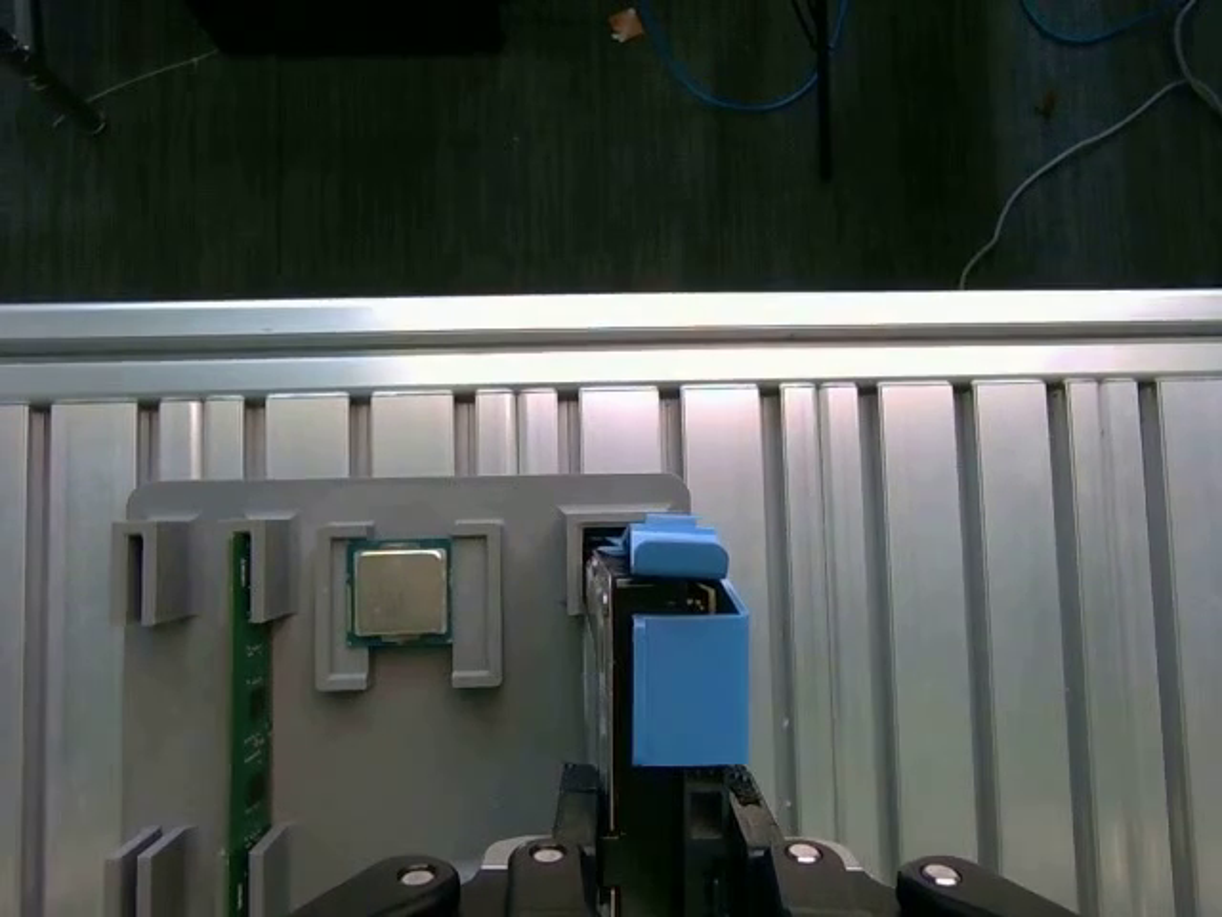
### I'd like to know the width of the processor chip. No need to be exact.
34 millimeters

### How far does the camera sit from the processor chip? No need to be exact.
262 millimeters

